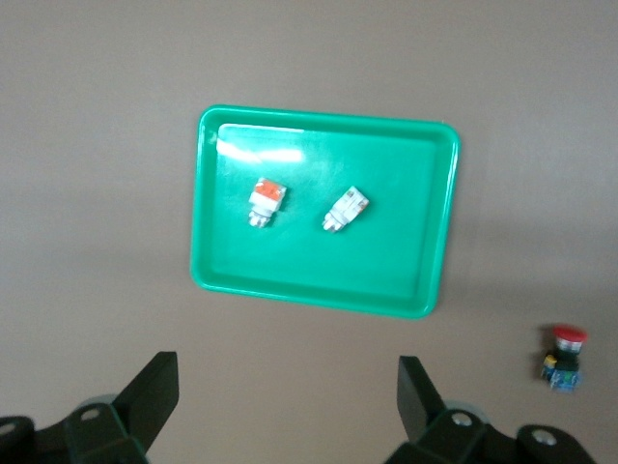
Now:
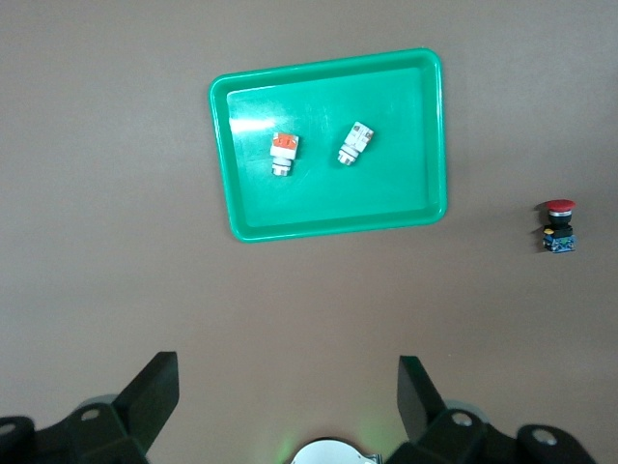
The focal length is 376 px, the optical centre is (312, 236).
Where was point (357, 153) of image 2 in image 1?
[346, 221]
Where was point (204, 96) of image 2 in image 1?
[195, 121]
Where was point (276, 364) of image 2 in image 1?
[209, 431]
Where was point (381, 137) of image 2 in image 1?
[378, 209]
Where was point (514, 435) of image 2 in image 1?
on the gripper
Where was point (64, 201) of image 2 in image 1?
[26, 197]
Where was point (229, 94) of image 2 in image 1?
[222, 126]
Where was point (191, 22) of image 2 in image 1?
[200, 43]
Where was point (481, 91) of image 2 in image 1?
[501, 183]
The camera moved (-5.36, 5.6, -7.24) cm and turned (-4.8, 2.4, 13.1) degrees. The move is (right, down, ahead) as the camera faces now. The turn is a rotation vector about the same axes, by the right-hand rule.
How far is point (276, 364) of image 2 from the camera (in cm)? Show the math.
Match in image 1: (209, 431)
Lens distortion: small
Corrected for the turn = (209, 431) rotated by (4.8, -2.4, -13.1) degrees = (239, 414)
Disparity in y = 414 − 364 = 50 px
Pixels from centre = 414 − 236 = 178 px
Depth = (focal length × move down − pixels from centre × move ahead) ÷ disparity = (376 × 5.6 − 178 × (-7.24)) ÷ 50 = (2105.6 − (-1288.72)) ÷ 50 = 3394.32 ÷ 50 = 67.9 cm
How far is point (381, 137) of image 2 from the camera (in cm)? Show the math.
Match in image 1: (378, 209)
Lens distortion: small
Corrected for the turn = (378, 209) rotated by (4.8, -2.4, -13.1) degrees = (351, 165)
Disparity in x = 351 − 381 = -30 px
Pixels from centre = 351 − 312 = 39 px
Depth = (focal length × move right − pixels from centre × move ahead) ÷ disparity = (376 × (-5.36) − 39 × (-7.24)) ÷ (-30) = (-2015.36 − (-282.36)) ÷ (-30) = -1733 ÷ (-30) = 57.8 cm
